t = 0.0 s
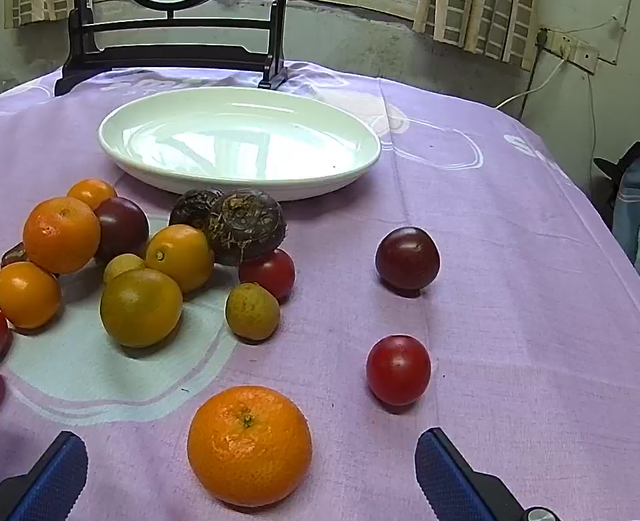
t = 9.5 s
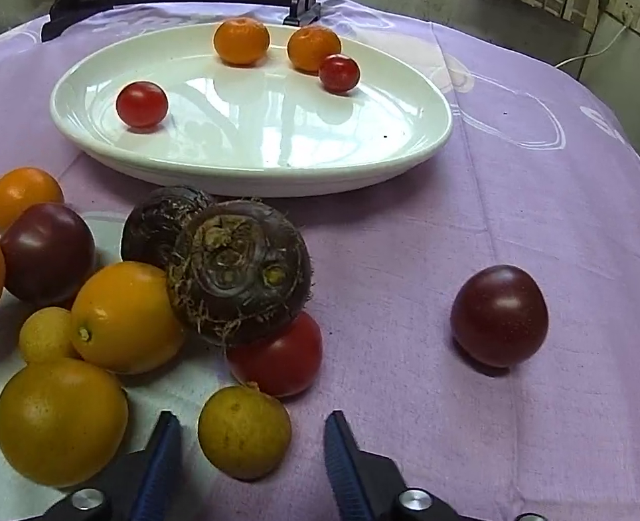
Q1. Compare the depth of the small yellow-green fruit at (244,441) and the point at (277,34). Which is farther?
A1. the point at (277,34)

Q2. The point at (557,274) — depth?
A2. 199 millimeters

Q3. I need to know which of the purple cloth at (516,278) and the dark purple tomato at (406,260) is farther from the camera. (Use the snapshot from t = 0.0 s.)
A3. the purple cloth

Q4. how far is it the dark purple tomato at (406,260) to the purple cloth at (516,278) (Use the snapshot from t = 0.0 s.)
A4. 107 millimeters

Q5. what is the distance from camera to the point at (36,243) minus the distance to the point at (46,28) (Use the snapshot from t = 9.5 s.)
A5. -290 millimeters

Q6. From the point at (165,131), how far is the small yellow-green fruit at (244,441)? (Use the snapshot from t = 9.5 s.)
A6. 193 millimeters

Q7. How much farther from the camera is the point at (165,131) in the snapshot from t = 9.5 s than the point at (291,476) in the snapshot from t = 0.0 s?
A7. 101 millimeters

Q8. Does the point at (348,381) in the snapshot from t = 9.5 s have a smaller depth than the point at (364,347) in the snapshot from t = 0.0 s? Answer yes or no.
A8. yes

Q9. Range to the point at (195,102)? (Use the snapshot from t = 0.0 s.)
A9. 433 millimeters

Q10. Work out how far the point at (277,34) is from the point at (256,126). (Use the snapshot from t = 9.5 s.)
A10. 149 millimeters

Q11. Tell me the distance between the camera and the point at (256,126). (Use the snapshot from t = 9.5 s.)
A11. 244 millimeters

